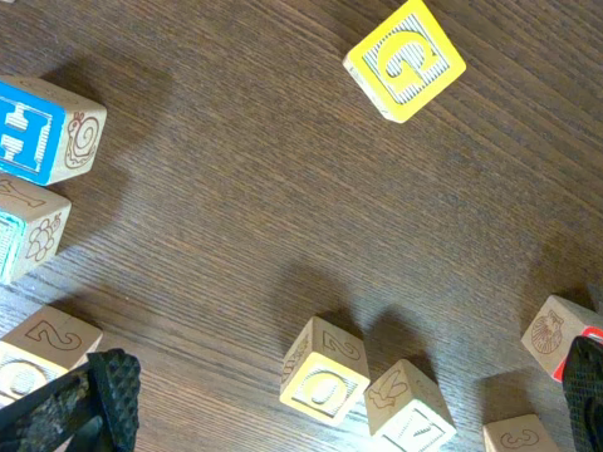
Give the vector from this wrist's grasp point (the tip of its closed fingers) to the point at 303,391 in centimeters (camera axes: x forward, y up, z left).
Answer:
(8.3, -3.8, 0.7)

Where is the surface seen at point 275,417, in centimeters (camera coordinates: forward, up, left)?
(22.1, -10.3, 1.3)

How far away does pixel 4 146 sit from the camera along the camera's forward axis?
0.151 meters

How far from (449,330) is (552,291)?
0.055m

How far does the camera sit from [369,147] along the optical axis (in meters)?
0.176

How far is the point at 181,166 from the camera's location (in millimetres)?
182

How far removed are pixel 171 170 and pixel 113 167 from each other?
0.025 metres

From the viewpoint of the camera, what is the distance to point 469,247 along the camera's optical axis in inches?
7.37

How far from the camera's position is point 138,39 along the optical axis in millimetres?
168

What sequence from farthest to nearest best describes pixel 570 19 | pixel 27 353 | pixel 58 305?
1. pixel 58 305
2. pixel 27 353
3. pixel 570 19

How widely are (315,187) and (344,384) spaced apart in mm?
87

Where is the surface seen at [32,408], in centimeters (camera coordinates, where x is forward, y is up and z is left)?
(6.9, -2.9, 4.3)

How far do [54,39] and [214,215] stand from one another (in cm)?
9.2

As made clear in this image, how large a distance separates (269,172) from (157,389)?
0.130 m

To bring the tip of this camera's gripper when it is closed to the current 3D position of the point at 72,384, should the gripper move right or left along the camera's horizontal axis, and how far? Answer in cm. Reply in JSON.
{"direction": "left", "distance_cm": 4.9}

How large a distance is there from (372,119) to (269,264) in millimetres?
81

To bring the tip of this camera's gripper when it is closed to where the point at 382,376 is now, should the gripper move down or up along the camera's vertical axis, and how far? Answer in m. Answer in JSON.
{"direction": "down", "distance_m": 0.044}

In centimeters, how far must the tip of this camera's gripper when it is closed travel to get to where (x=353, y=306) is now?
10.6

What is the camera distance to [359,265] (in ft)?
0.631

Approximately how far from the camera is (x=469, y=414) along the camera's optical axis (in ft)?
0.708

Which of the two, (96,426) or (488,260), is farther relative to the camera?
(488,260)

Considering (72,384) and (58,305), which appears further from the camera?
(58,305)

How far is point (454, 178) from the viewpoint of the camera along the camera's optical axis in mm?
178

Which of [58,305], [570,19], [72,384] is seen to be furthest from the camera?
[58,305]

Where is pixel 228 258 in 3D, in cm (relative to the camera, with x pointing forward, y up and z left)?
(19.4, -1.5, 3.4)

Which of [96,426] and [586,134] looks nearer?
[96,426]

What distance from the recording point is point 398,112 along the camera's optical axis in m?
0.142
